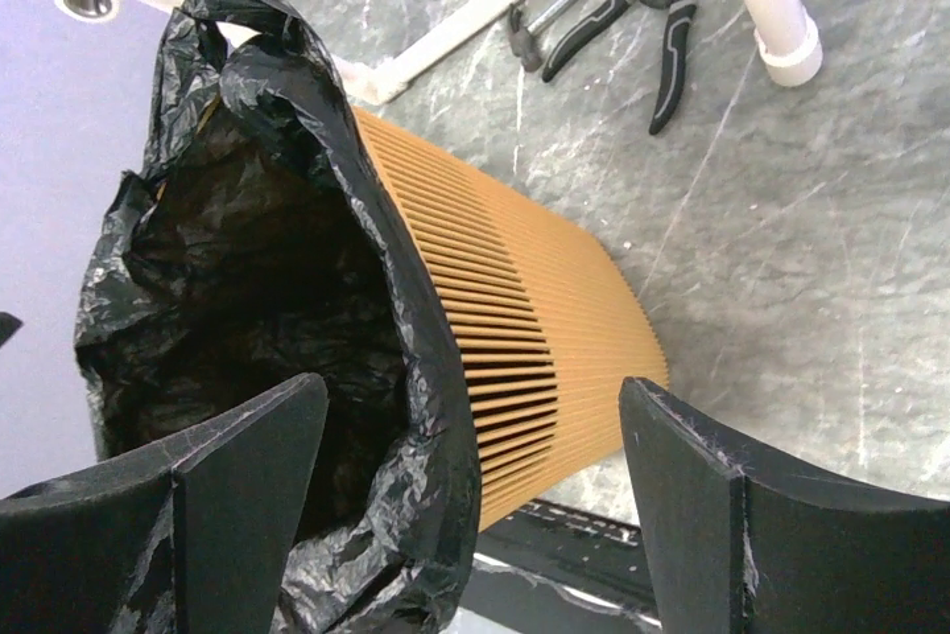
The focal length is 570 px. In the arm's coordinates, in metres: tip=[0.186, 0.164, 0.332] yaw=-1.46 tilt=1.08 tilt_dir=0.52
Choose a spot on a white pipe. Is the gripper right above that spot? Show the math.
White pipe: pixel (789, 45)
Spot straight below the gripper: (762, 365)
Offset right in the image ≈ 0.036 m
Offset up in the image ≈ 0.197 m
Image right, in the arm's axes = (cos(yaw), sin(yaw)) = (cos(-1.46), sin(-1.46)) = (0.111, -0.994)
Image up, in the arm's axes = (-sin(yaw), cos(yaw)) = (0.994, 0.111)
Move = offset right · image right + offset up · image up = 0.036 · (0.111, -0.994) + 0.197 · (0.994, 0.111) = (0.200, -0.014) m
New position = tip + move = (0.186, 0.164) + (0.200, -0.014) = (0.386, 0.150) m
Distance to move = √(0.200² + (-0.014)²) = 0.200 m
Lined up (within 0.02 m)? 0.200 ≥ 0.02, so no
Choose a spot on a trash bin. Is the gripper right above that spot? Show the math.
Trash bin: pixel (544, 313)
Spot straight below the gripper: (762, 365)
Offset right in the image ≈ -0.062 m
Offset up in the image ≈ 0.029 m
Image right, in the arm's axes = (cos(yaw), sin(yaw)) = (cos(-1.46), sin(-1.46)) = (0.111, -0.994)
Image up, in the arm's axes = (-sin(yaw), cos(yaw)) = (0.994, 0.111)
Move = offset right · image right + offset up · image up = -0.062 · (0.111, -0.994) + 0.029 · (0.994, 0.111) = (0.022, 0.065) m
New position = tip + move = (0.186, 0.164) + (0.022, 0.065) = (0.208, 0.229) m
Distance to move = √(0.022² + 0.065²) = 0.069 m
Lined up (within 0.02 m)? 0.069 ≥ 0.02, so no
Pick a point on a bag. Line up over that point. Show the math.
Bag: pixel (256, 280)
Spot straight below the gripper: (762, 365)
Offset right in the image ≈ -0.192 m
Offset up in the image ≈ 0.049 m
Image right, in the arm's axes = (cos(yaw), sin(yaw)) = (cos(-1.46), sin(-1.46)) = (0.111, -0.994)
Image up, in the arm's axes = (-sin(yaw), cos(yaw)) = (0.994, 0.111)
Move = offset right · image right + offset up · image up = -0.192 · (0.111, -0.994) + 0.049 · (0.994, 0.111) = (0.027, 0.196) m
New position = tip + move = (0.186, 0.164) + (0.027, 0.196) = (0.213, 0.360) m
Distance to move = √(0.027² + 0.196²) = 0.198 m
Already lined up (within 0.02 m)? 0.198 ≥ 0.02, so no
